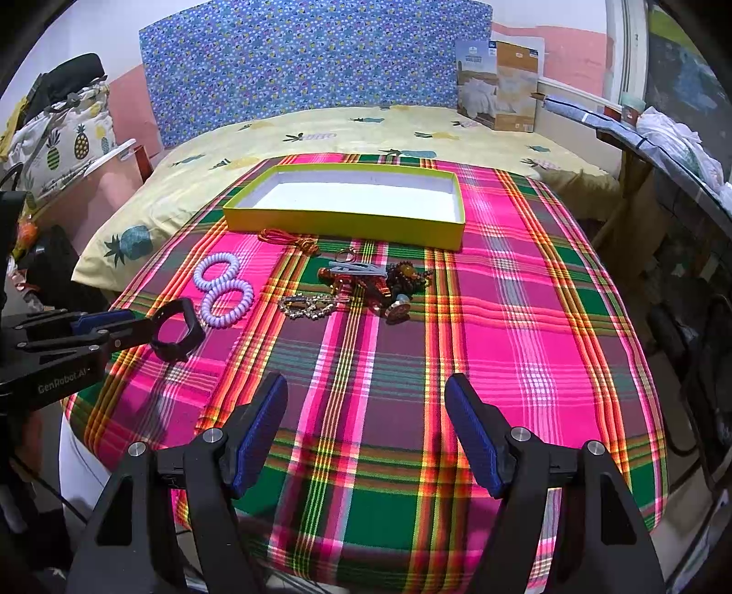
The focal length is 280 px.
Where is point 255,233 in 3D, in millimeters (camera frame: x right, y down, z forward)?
(-130, -87, 311)

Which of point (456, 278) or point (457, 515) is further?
point (456, 278)

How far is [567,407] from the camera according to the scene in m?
0.158

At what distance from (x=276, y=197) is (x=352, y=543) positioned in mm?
409

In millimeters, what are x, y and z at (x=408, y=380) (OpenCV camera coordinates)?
(30, 50, 184)

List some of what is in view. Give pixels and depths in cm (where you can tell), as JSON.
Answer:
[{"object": "plaid cloth", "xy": [526, 320], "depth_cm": 21.7}, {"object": "red cord", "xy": [288, 238]}]

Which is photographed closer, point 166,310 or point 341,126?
point 166,310

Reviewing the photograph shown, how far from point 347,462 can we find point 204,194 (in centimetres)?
68.6

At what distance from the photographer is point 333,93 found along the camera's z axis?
118.1 cm

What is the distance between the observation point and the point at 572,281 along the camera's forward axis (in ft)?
0.819

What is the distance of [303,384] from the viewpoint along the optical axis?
182 millimetres

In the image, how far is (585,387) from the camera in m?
0.167

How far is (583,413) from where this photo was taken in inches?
6.01

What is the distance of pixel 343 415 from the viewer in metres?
0.167

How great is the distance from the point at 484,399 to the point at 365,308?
117 mm

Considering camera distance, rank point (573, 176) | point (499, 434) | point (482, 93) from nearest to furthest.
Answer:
point (499, 434), point (573, 176), point (482, 93)

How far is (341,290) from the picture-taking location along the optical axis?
0.244m

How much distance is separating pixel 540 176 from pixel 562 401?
0.815 meters
